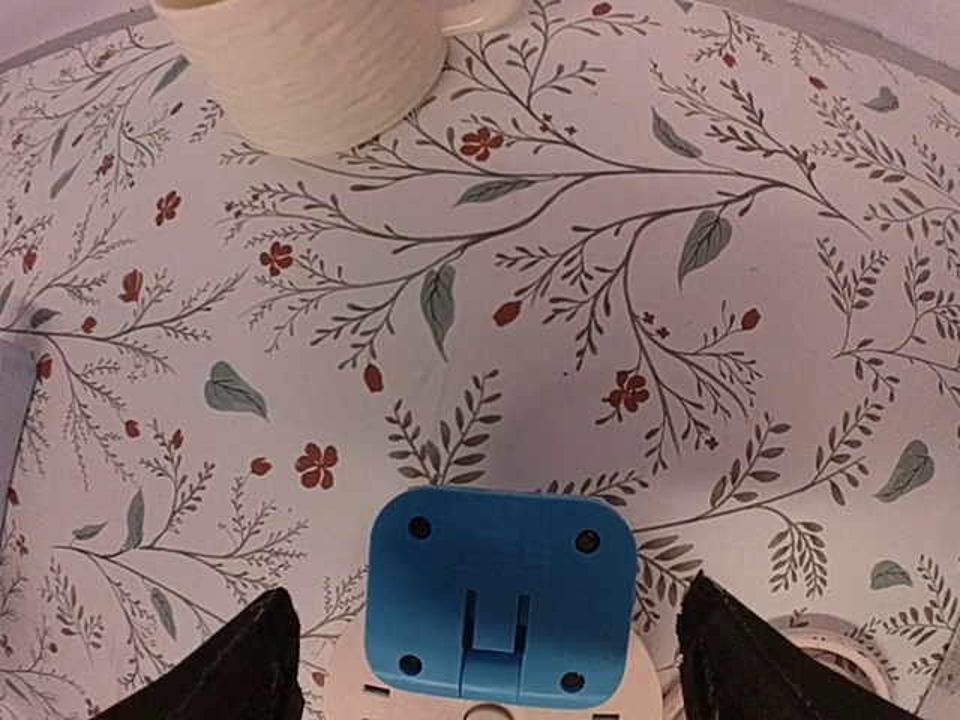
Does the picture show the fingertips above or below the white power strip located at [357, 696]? above
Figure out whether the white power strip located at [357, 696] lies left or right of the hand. left
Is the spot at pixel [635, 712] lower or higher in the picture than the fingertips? lower
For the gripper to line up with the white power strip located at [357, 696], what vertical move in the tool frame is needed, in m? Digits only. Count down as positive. 0.056
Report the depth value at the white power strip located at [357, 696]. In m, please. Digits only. 0.125
